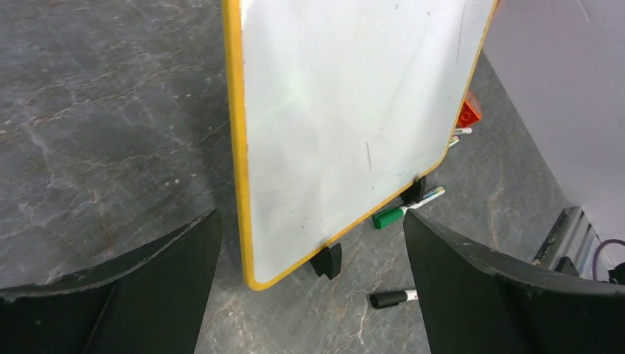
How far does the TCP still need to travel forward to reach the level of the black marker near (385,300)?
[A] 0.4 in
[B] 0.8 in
B
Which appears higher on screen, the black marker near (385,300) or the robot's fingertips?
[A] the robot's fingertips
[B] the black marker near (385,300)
A
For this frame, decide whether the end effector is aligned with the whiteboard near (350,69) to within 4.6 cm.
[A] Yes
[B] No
A
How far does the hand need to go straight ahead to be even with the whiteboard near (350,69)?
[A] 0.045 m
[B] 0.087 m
B
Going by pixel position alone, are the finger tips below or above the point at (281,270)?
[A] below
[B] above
B
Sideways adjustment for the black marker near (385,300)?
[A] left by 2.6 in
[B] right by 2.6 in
B
